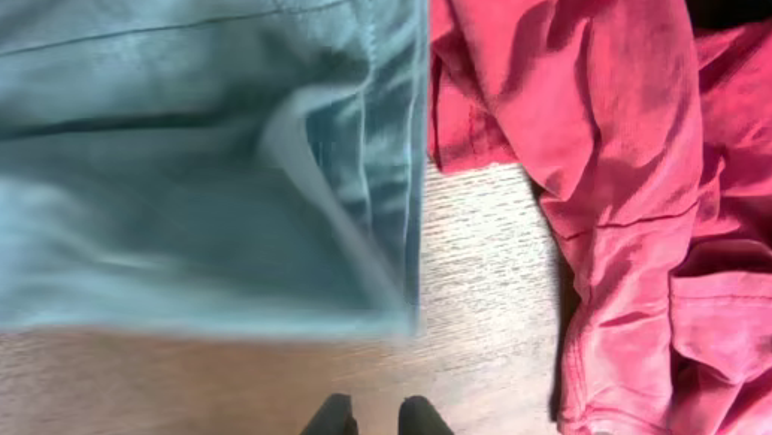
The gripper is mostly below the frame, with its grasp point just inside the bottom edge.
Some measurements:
Can you confirm the jaws are lined up with the blue garment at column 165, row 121 to within 33 mm? Yes or no?
No
Forward gap along the tool axis between gripper tips and the blue garment in millimeters? Leave out the unit.
83
